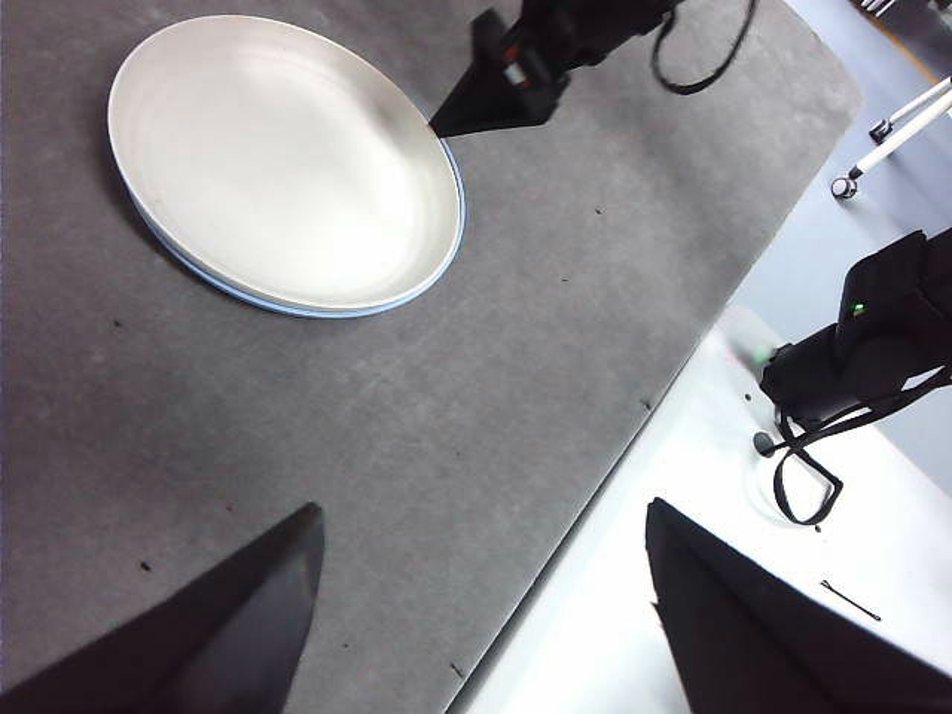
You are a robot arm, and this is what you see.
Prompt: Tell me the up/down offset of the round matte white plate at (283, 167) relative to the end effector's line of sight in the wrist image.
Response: 3.5cm up

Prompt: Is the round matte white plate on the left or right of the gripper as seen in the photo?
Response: left

